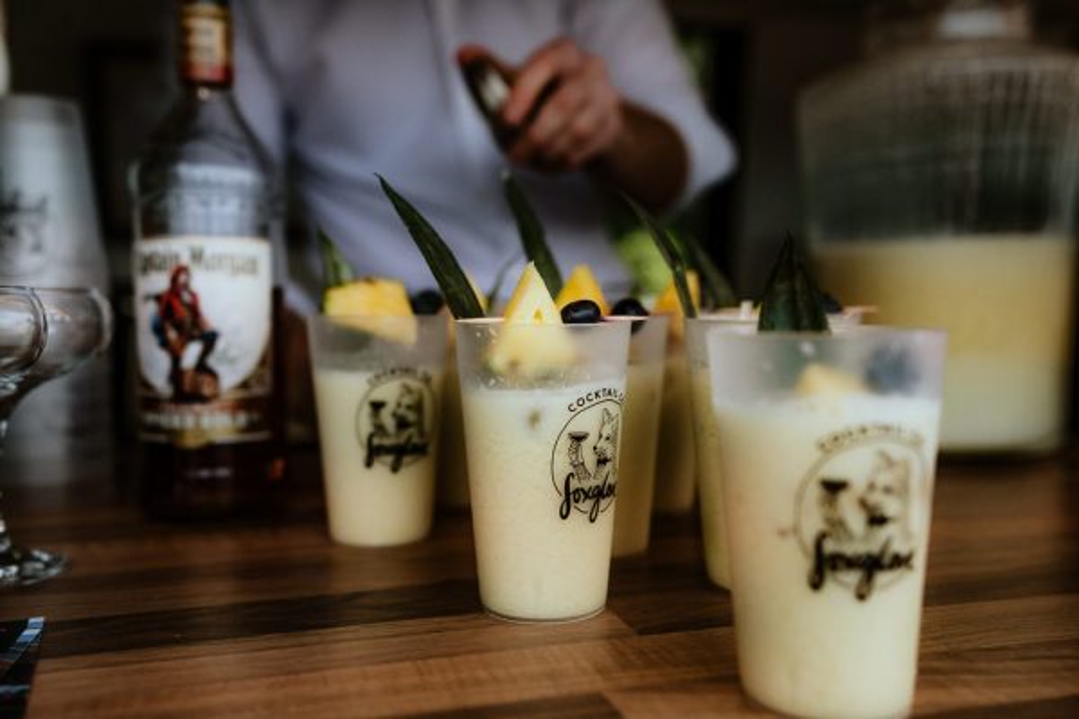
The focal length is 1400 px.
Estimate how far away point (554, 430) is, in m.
0.613
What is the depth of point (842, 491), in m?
0.518
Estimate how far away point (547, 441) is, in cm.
61.3
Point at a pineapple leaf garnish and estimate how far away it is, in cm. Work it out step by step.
Location: (437, 257)
Endpoints: (380, 175), (475, 317)
Span in pixels = √((475 − 380)² + (317 − 175)²) = 171 px
True span ≈ 8.0 cm
Distance = focal length × true span / span in pixels = 1400 × 8.0 / 171 = 65.5 cm
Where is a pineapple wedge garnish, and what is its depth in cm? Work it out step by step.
Location: (524, 333)
Endpoints: (529, 376), (535, 266)
Span in pixels = √((535 − 529)² + (376 − 266)²) = 110 px
True span ≈ 4.8 cm
Distance = focal length × true span / span in pixels = 1400 × 4.8 / 110 = 61.1 cm
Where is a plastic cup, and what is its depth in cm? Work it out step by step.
Location: (543, 464)
Endpoints: (543, 328), (543, 619)
Span in pixels = 619 − 328 = 291 px
True span ≈ 12.9 cm
Distance = focal length × true span / span in pixels = 1400 × 12.9 / 291 = 62.1 cm
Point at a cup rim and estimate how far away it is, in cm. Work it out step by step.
Location: (828, 337)
Endpoints: (714, 333), (946, 333)
Span in pixels = 946 − 714 = 232 px
True span ≈ 8.8 cm
Distance = focal length × true span / span in pixels = 1400 × 8.8 / 232 = 53.1 cm
